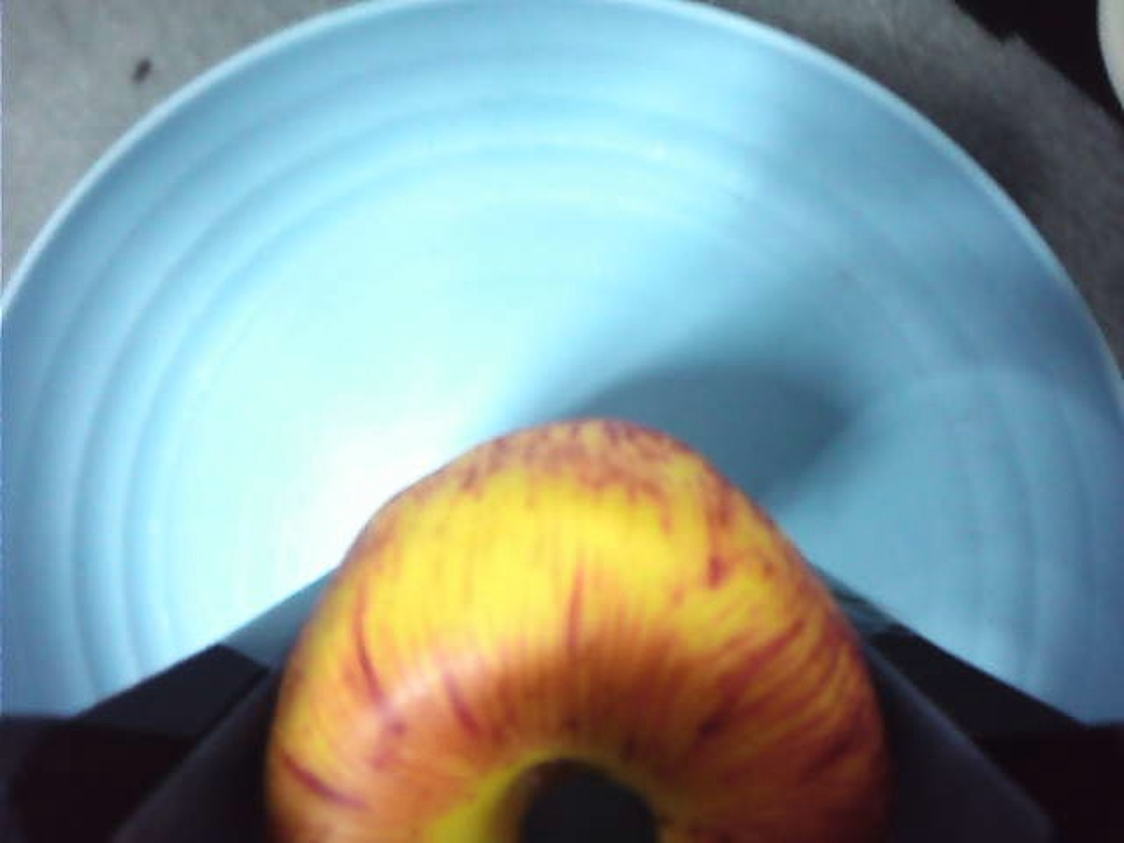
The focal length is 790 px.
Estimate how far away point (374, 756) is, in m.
0.073
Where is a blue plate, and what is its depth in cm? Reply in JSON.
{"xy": [353, 264], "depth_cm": 14.7}
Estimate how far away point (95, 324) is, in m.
0.139
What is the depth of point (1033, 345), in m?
0.125
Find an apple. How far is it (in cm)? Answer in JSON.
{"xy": [582, 617], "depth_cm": 7.2}
